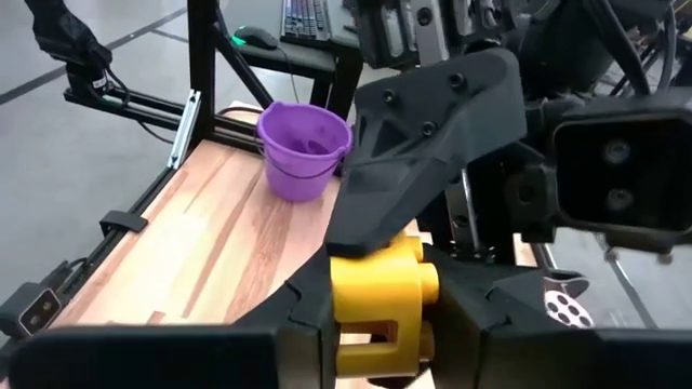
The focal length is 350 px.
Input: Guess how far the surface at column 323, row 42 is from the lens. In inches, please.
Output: About 41.3 inches from the camera.
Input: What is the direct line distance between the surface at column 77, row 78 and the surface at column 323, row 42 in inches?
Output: Approximately 24.8 inches.
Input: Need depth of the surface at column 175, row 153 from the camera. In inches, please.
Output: 25.8 inches or so.
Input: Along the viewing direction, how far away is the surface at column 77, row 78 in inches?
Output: It's roughly 26.9 inches from the lens.
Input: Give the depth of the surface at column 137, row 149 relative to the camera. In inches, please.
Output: It's 73.7 inches away.
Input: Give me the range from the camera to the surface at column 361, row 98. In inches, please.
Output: I'd estimate 5.4 inches.
